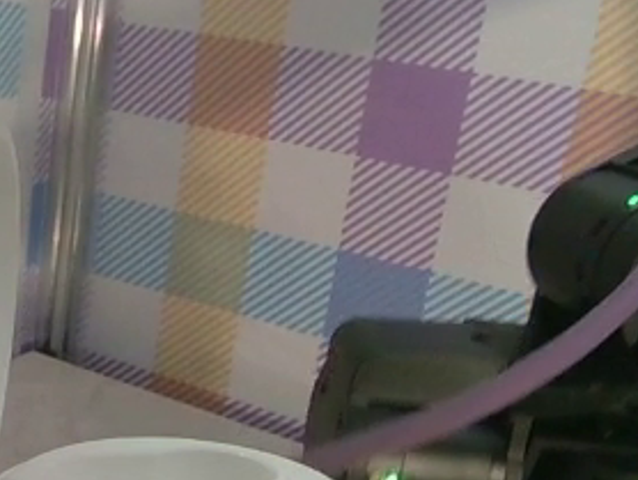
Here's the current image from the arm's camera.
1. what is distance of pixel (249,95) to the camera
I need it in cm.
86.9 cm
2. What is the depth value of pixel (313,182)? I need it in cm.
85.8 cm
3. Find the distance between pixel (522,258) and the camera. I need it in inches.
31.6 in
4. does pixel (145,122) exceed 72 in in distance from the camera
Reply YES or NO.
NO
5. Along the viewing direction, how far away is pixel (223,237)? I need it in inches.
35.3 in
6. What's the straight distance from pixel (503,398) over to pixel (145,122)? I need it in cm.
69.5 cm
